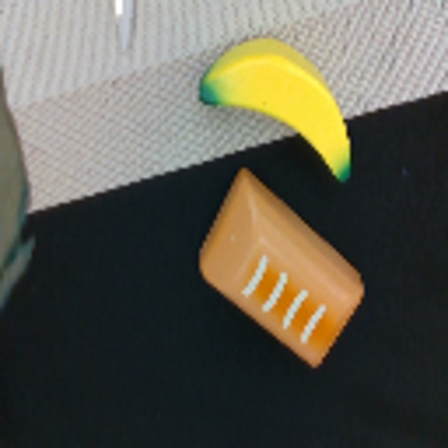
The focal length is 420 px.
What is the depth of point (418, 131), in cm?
22.7
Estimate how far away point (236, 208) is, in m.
0.221
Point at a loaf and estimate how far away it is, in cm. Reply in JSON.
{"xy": [281, 267], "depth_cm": 22.2}
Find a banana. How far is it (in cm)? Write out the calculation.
Location: (288, 99)
Edge pixels: (221, 60), (346, 130)
Apparent size = √((346 - 221)² + (130 - 60)²) = 143 px
Actual size ≈ 6.5 cm
Distance = focal length · actual size / apparent size = 420 · 6.5 / 143 = 19.1 cm
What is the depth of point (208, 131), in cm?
22.6
